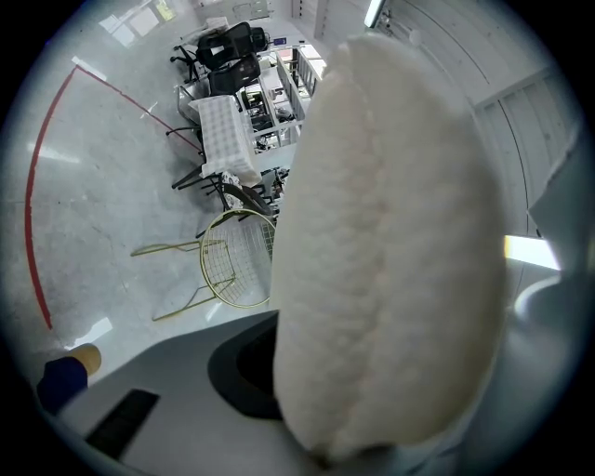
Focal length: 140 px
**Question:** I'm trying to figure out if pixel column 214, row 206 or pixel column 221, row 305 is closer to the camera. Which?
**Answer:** Should be pixel column 221, row 305.

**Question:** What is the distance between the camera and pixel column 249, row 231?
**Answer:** I'd estimate 2.148 metres.

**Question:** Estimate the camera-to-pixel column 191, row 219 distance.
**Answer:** About 1.021 metres.

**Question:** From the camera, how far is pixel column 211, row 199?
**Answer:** About 1.402 metres.

